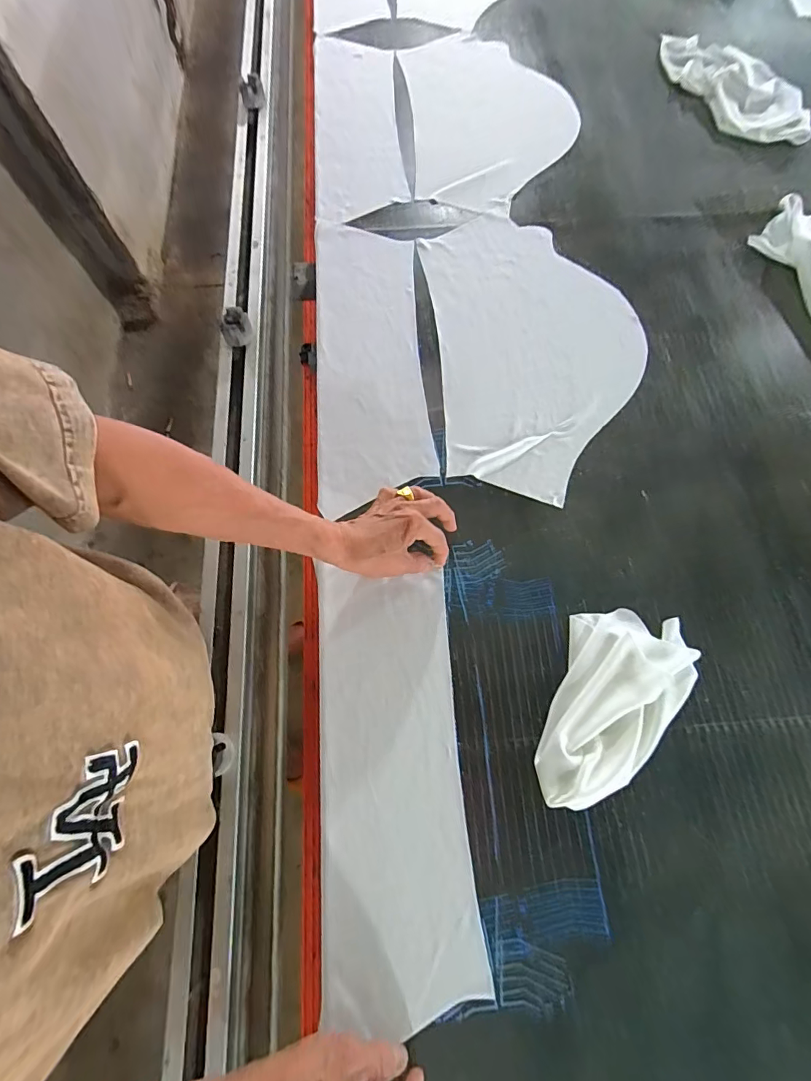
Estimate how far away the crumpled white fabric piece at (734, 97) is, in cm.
87.7
